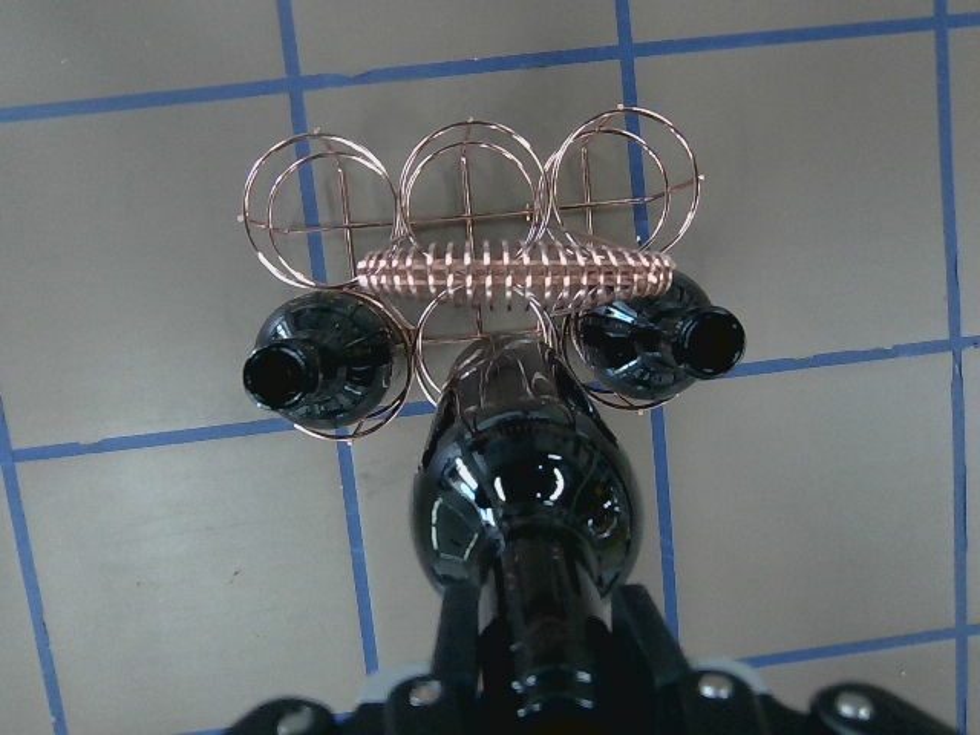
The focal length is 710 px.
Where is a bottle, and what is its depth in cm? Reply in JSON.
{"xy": [317, 368], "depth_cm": 27.4}
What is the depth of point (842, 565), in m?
0.564
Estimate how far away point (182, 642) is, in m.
0.539
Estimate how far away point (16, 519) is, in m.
0.520
